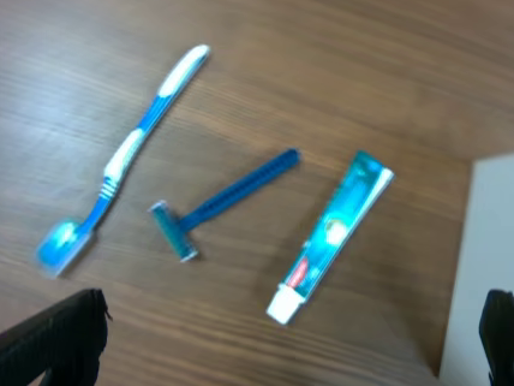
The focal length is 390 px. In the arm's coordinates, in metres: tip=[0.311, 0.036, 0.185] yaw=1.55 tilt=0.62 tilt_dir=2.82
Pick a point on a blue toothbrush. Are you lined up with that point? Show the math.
Blue toothbrush: at (70, 236)
Spot straight below the gripper: (238, 251)
Offset right in the picture ~ -0.111 m
Offset up in the picture ~ 0.011 m
Picture right, in the arm's axes = (cos(yaw), sin(yaw)) = (cos(1.55), sin(1.55)) = (0.021, 1.000)
Picture up, in the arm's axes = (-sin(yaw), cos(yaw)) = (-1.000, 0.021)
Move = offset right * picture right + offset up * picture up = -0.111 * (0.021, 1.000) + 0.011 * (-1.000, 0.021) = (-0.013, -0.111) m
Target = tip + move = (0.311, 0.036) + (-0.013, -0.111) = (0.298, -0.075) m
Length of the move = sqrt((-0.013)**2 + (-0.111)**2) = 0.112 m
Lined up (within 0.02 m)? 0.112 >= 0.02, so no
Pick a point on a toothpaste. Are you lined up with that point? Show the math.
Toothpaste: at (369, 176)
Spot straight below the gripper: (238, 251)
Offset right in the picture ~ 0.100 m
Offset up in the picture ~ 0.058 m
Picture right, in the arm's axes = (cos(yaw), sin(yaw)) = (cos(1.55), sin(1.55)) = (0.021, 1.000)
Picture up, in the arm's axes = (-sin(yaw), cos(yaw)) = (-1.000, 0.021)
Move = offset right * picture right + offset up * picture up = 0.100 * (0.021, 1.000) + 0.058 * (-1.000, 0.021) = (-0.056, 0.101) m
Target = tip + move = (0.311, 0.036) + (-0.056, 0.101) = (0.255, 0.137) m
Length of the move = sqrt((-0.056)**2 + 0.101**2) = 0.115 m
Lined up (within 0.02 m)? 0.115 >= 0.02, so no
